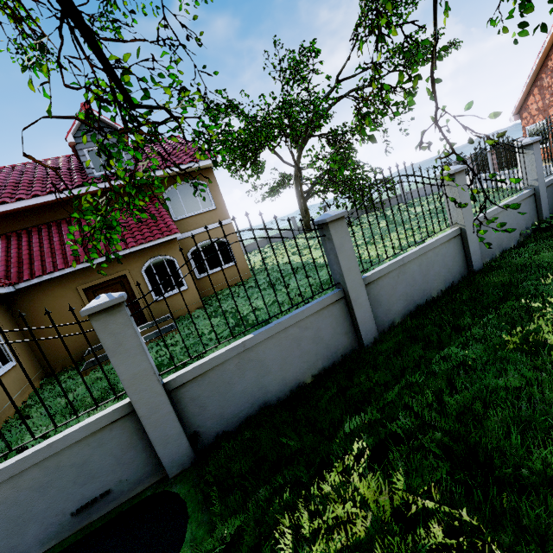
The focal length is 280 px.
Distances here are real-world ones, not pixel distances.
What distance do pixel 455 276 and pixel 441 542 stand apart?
5.60 metres

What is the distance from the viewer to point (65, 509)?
3320mm

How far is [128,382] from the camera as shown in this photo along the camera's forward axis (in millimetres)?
3463

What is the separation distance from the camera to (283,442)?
3734 millimetres

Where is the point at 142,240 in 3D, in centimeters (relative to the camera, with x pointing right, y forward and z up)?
(-517, 1064, 138)

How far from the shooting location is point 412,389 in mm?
3736

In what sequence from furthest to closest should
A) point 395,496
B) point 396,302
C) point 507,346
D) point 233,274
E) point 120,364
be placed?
1. point 233,274
2. point 396,302
3. point 507,346
4. point 120,364
5. point 395,496

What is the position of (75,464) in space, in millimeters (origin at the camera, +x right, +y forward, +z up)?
(-2437, 3354, -2279)

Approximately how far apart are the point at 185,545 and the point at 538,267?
755cm

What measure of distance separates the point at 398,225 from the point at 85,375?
52.2 feet

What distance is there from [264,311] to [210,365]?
4.37 metres

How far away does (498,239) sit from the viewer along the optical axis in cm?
726

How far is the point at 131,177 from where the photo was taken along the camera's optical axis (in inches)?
162

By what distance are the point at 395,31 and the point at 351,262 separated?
3.10 m

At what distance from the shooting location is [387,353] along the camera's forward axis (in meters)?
4.79

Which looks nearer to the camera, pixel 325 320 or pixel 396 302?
pixel 325 320

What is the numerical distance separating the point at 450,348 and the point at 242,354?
318cm

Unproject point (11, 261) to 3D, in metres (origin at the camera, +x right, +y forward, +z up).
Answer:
(-9.23, 9.64, 0.53)

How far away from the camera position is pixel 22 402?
7.46 metres

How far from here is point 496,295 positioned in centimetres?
522

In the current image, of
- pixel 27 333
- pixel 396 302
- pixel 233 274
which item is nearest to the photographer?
pixel 396 302

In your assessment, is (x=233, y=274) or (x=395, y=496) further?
(x=233, y=274)

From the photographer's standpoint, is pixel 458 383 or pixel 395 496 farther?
pixel 458 383
